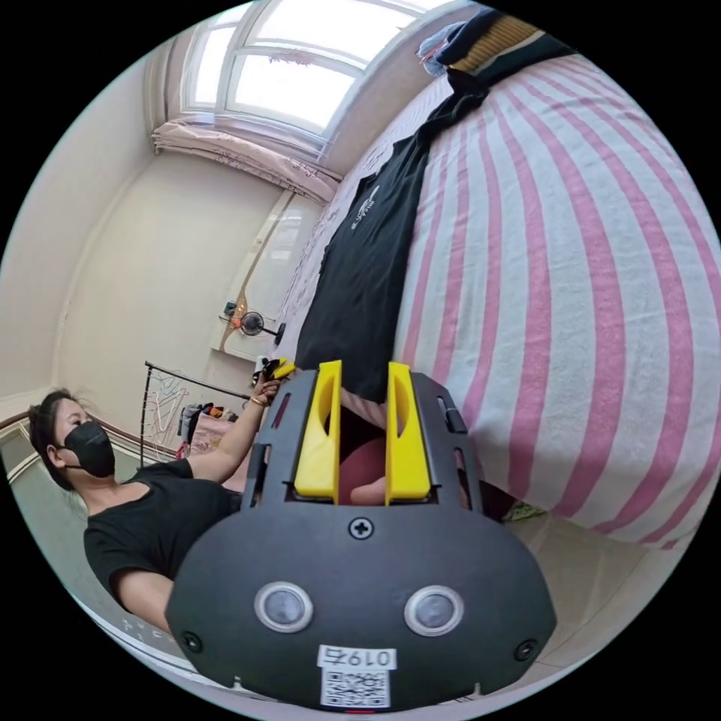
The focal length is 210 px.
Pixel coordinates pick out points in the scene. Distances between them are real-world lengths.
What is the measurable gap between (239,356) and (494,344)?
6.554 ft

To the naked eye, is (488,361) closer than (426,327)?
Yes

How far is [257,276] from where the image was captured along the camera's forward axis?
1.729m

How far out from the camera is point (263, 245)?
1.743m

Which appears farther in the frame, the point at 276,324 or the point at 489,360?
the point at 276,324

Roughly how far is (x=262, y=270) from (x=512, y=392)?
2.152 m

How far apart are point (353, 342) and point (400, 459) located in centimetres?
23.3

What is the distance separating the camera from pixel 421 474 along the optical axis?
6.3 cm

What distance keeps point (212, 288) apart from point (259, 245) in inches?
24.41

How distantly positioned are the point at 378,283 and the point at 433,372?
157 mm

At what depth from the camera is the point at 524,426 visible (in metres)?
0.087

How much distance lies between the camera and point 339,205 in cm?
117.0

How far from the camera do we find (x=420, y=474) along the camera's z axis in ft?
0.206

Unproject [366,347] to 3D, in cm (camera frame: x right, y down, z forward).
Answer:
(0.4, -2.2, 25.2)

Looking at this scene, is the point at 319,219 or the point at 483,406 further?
the point at 319,219

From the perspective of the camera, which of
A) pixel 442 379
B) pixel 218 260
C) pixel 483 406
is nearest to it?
pixel 483 406

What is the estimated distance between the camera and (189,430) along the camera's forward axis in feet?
4.387

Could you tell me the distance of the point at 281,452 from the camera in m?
0.068

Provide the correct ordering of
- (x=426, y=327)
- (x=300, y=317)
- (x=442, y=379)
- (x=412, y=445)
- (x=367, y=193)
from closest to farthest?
1. (x=412, y=445)
2. (x=442, y=379)
3. (x=426, y=327)
4. (x=367, y=193)
5. (x=300, y=317)

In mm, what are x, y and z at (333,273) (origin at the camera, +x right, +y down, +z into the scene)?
(-86, -264, 561)

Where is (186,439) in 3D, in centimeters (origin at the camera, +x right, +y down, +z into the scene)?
(-148.0, 61.7, 132.3)

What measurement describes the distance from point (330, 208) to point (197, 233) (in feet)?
4.529

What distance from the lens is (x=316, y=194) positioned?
177.3 cm
